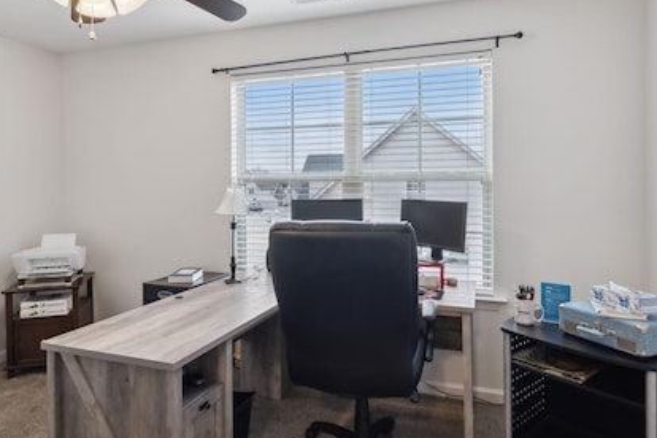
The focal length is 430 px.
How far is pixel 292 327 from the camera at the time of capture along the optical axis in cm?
176

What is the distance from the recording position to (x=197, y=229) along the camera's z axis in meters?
3.36

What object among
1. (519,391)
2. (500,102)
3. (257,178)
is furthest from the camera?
(257,178)

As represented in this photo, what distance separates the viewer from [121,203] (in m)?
3.56

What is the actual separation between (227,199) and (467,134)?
1.57 m

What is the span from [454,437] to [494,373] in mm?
565

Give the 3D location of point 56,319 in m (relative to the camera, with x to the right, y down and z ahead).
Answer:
(-1.97, 0.72, 3.12)

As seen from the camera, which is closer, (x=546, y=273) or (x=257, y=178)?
(x=546, y=273)

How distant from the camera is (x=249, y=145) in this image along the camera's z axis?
325 cm

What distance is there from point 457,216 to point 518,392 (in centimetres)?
95

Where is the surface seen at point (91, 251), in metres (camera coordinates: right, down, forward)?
(-2.03, 0.27, 3.69)

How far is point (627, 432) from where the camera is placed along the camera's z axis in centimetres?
216

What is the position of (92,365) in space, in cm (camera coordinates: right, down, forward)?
(-84, 52, 154)

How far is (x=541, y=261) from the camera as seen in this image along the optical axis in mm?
2612

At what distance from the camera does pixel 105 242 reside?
11.9 feet

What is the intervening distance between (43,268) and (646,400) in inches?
144

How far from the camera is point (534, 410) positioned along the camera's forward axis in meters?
2.33

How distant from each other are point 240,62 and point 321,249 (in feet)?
7.05

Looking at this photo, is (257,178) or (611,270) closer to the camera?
(611,270)

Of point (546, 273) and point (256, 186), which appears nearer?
point (546, 273)

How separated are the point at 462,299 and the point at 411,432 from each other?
30.9 inches

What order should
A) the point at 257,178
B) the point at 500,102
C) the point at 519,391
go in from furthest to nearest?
the point at 257,178, the point at 500,102, the point at 519,391

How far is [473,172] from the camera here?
8.99 ft
